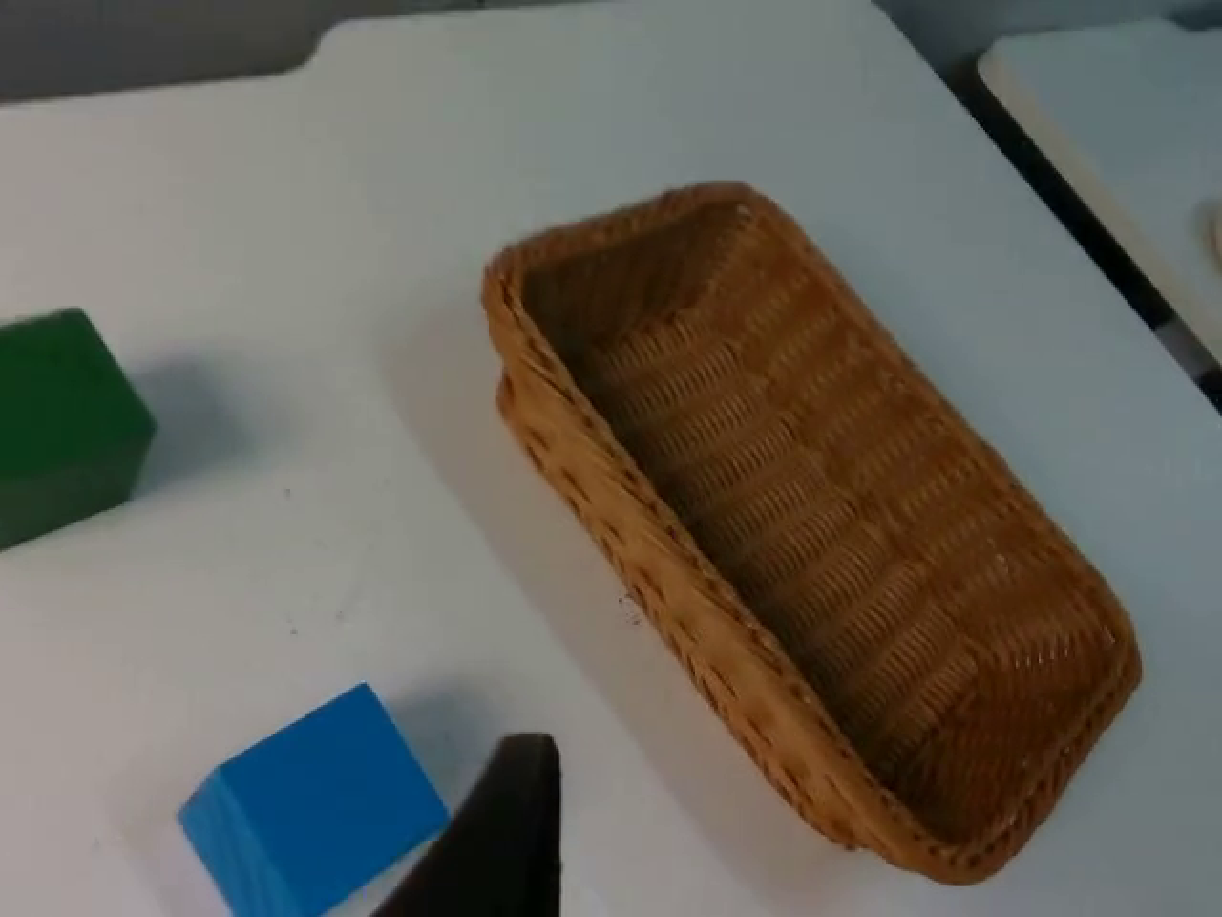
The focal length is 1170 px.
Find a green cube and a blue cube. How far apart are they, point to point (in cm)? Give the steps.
Green cube: pixel (58, 430), depth ≈ 36.0 cm
Blue cube: pixel (316, 805), depth ≈ 33.3 cm
Difference in the image plane ≈ 13.7 cm
Depth difference = 36.0 − 33.3 = 2.7 cm
Total distance = √(difference in the image plane² + depth difference²) = √(13.7² + 2.7²) = 14.0 cm
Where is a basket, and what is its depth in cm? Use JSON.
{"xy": [575, 469], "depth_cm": 47.1}
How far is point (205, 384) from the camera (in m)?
0.453
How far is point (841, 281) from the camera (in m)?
0.573
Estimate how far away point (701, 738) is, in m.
0.469
